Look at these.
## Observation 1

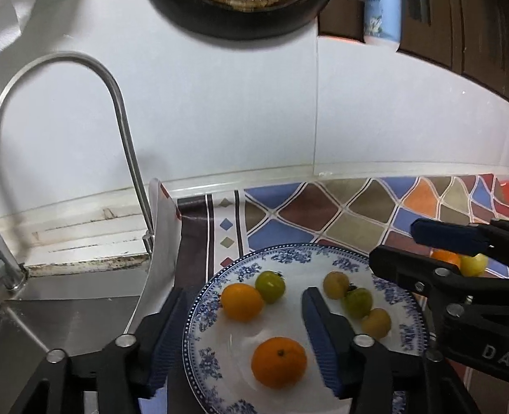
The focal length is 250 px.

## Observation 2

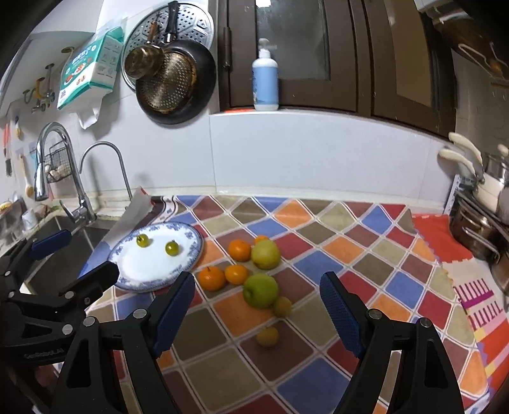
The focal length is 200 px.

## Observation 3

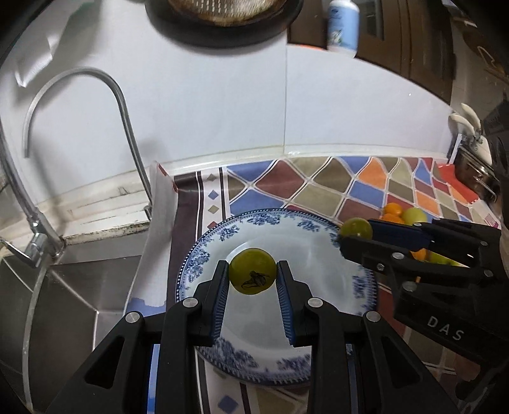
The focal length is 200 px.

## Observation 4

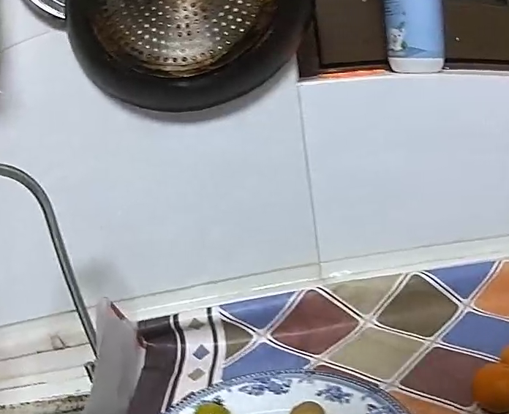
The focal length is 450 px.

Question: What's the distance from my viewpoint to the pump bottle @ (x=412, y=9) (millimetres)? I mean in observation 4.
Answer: It's about 407 mm away.

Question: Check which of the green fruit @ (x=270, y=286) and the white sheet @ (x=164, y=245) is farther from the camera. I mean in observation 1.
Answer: Farther: the white sheet

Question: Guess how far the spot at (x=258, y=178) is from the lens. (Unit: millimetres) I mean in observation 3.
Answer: 328 mm.

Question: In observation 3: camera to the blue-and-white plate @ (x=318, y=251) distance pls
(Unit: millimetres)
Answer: About 226 mm from the camera.

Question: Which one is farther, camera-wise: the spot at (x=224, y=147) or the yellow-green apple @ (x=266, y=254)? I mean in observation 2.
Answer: That would be the spot at (x=224, y=147).

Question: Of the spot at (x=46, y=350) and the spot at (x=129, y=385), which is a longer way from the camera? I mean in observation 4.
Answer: The spot at (x=46, y=350), by depth.

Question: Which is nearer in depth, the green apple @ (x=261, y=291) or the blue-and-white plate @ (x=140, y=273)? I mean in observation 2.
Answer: The green apple sits closer.

